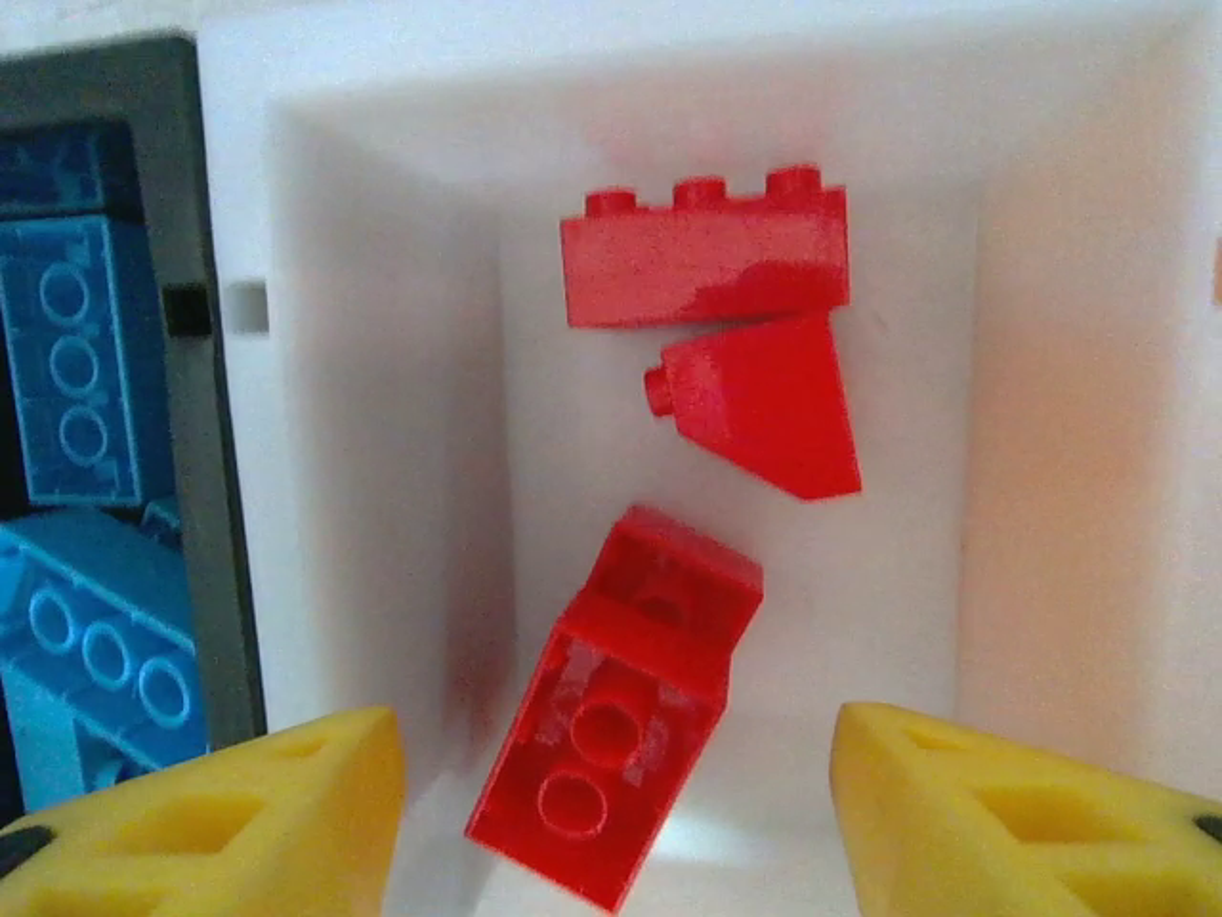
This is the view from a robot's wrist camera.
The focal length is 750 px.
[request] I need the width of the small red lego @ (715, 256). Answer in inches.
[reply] 0.9 in
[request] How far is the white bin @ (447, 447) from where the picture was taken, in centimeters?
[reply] 14.5 cm
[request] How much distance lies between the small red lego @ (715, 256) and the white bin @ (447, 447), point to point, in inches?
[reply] 2.4 in
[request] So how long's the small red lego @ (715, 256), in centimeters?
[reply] 4.7 cm
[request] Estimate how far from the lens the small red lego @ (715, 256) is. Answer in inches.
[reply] 4.9 in
